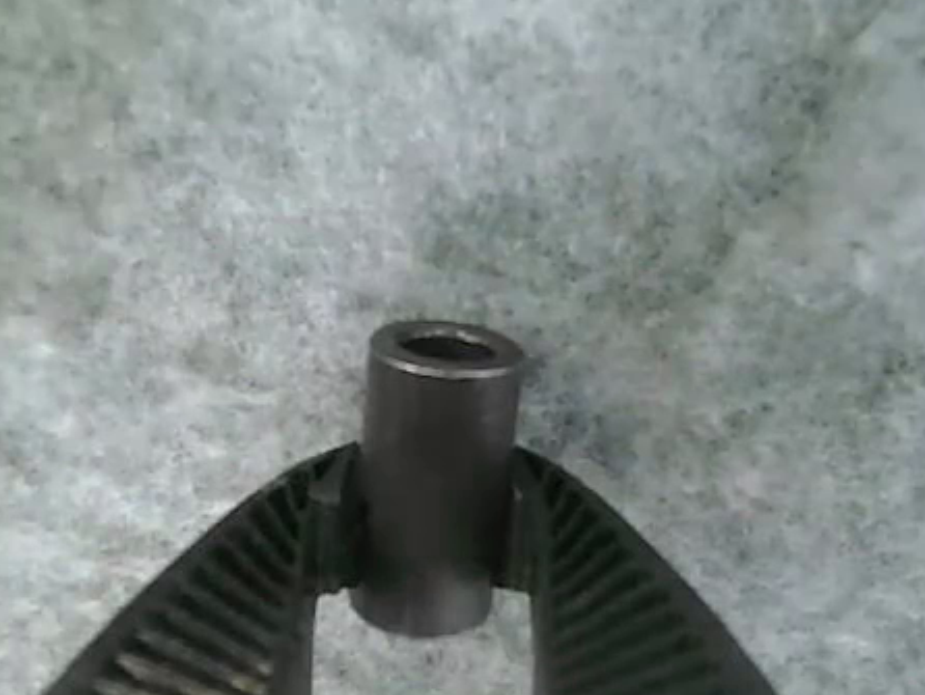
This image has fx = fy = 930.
Before the grasp: does the dark sleeve at <436, 447> fit within a 2 inches grip aperture? Answer yes or no.
Yes.
